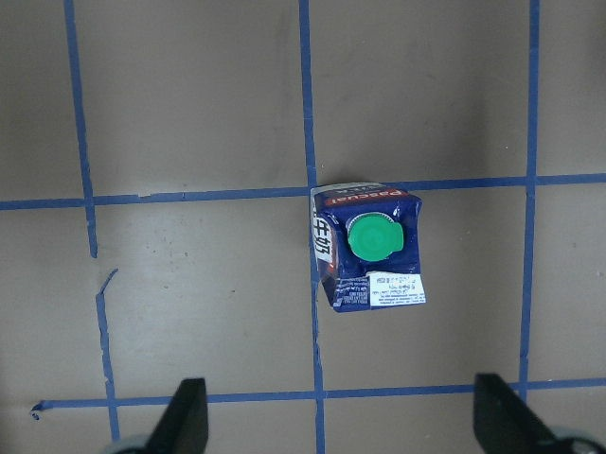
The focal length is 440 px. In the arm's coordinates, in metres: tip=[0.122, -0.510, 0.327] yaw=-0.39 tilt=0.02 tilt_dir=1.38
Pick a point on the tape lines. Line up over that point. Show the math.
Tape lines: pixel (305, 95)
Where the gripper would land: (322, 283)
Error right in the image ≈ -0.011 m
Error up in the image ≈ 0.171 m
Image right, in the arm's axes = (cos(yaw), sin(yaw)) = (cos(-0.39), sin(-0.39)) = (0.925, -0.380)
Image up, in the arm's axes = (-sin(yaw), cos(yaw)) = (0.380, 0.925)
Move = error right × image right + error up × image up = -0.011 × (0.925, -0.380) + 0.171 × (0.380, 0.925) = (0.055, 0.162) m
New position = tip + move = (0.122, -0.510) + (0.055, 0.162) = (0.177, -0.348) m
Distance to move = √(0.055² + 0.162²) = 0.171 m
Already lined up (within 0.02 m)? 0.171 ≥ 0.02, so no
